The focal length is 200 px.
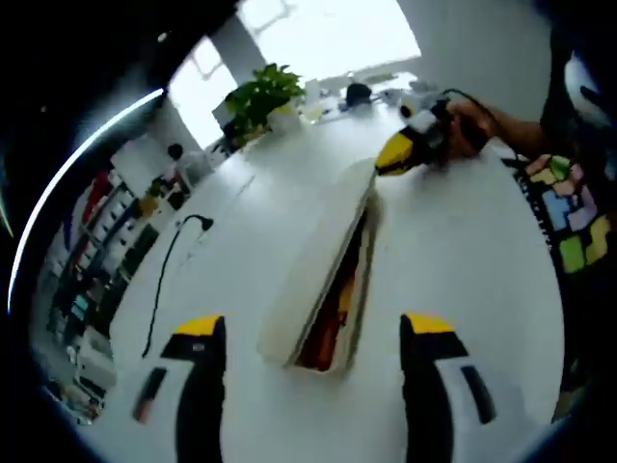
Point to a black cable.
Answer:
(162,272)

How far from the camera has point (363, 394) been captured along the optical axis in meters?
0.10

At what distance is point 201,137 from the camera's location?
10.572 ft

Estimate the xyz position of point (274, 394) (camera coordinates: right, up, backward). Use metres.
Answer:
(-0.035, -0.145, -0.130)

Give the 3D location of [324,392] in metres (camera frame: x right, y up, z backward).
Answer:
(0.008, -0.126, -0.118)

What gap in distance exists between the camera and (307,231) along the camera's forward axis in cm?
26.4

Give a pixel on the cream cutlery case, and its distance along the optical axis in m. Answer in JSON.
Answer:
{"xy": [313, 265], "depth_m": 0.176}

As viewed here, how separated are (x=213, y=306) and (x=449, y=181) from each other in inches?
13.99

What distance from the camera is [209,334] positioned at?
0.251 ft

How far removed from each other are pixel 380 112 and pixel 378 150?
10.95 inches

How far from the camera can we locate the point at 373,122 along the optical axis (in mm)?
467

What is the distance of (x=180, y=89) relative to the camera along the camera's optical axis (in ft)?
7.97

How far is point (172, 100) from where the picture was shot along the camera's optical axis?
8.671 feet

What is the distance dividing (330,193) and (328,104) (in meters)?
0.93

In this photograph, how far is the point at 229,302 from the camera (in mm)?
237

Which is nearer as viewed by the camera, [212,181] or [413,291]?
[413,291]

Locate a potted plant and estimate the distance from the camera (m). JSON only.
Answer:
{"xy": [256, 96], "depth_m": 0.749}

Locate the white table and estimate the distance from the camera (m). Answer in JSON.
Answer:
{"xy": [452, 240], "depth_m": 0.156}

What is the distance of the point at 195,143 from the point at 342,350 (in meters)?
4.47

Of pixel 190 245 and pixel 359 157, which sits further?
pixel 190 245

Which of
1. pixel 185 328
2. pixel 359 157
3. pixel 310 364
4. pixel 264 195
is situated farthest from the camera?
pixel 264 195
